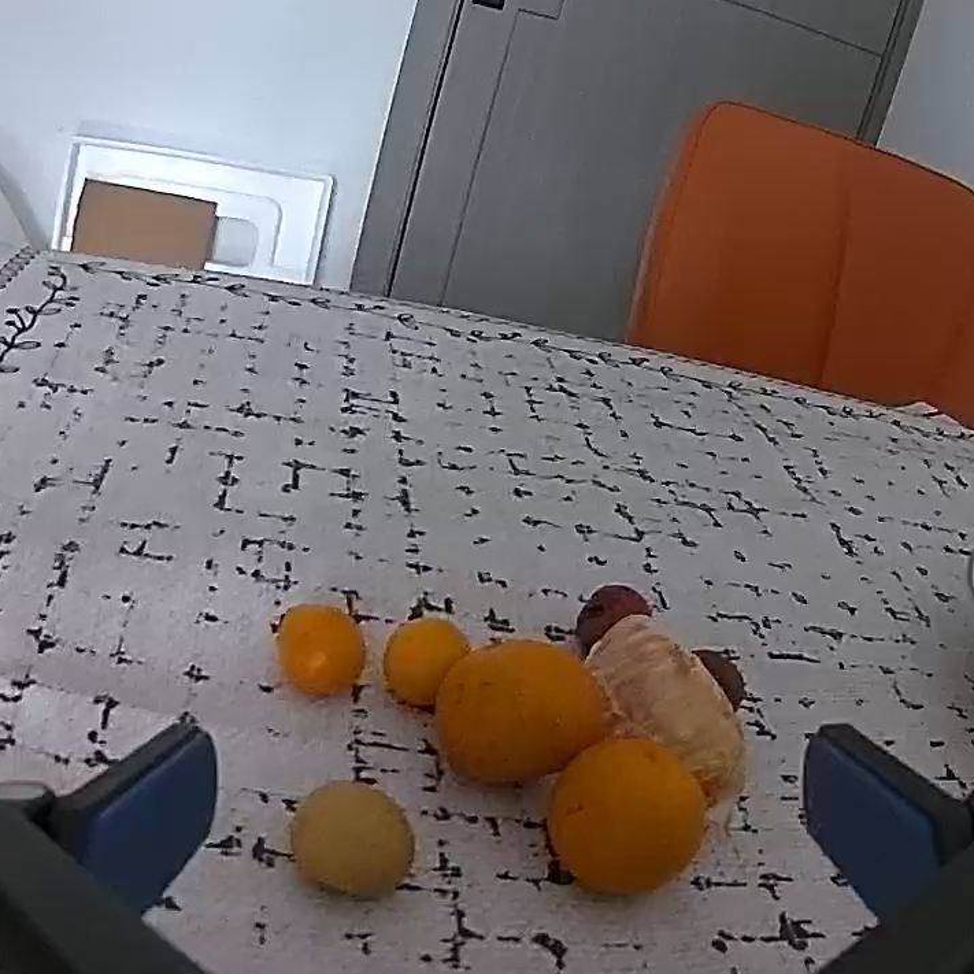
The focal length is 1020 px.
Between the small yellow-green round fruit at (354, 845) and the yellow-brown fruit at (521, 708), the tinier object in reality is the small yellow-green round fruit.
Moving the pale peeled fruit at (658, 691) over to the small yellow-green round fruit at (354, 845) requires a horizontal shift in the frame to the left.
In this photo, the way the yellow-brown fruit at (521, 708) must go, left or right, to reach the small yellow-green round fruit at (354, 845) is left.
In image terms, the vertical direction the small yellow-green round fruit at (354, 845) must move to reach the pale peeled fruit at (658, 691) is up.
